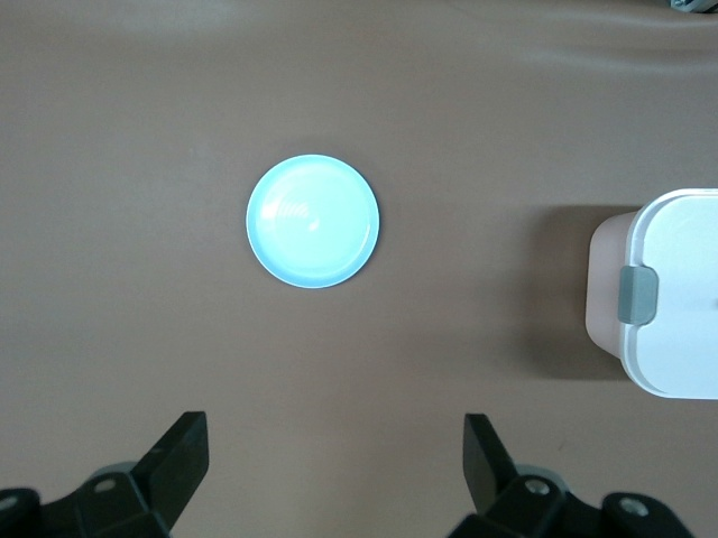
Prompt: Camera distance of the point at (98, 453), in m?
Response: Somewhere near 0.649 m.

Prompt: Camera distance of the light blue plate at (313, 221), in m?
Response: Somewhere near 0.616 m.

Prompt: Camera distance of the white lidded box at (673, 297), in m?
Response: Somewhere near 0.483 m.

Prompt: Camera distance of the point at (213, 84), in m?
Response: Somewhere near 0.608 m.

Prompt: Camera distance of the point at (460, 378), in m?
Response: Somewhere near 0.645 m.

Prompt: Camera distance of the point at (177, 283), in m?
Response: Somewhere near 0.629 m.

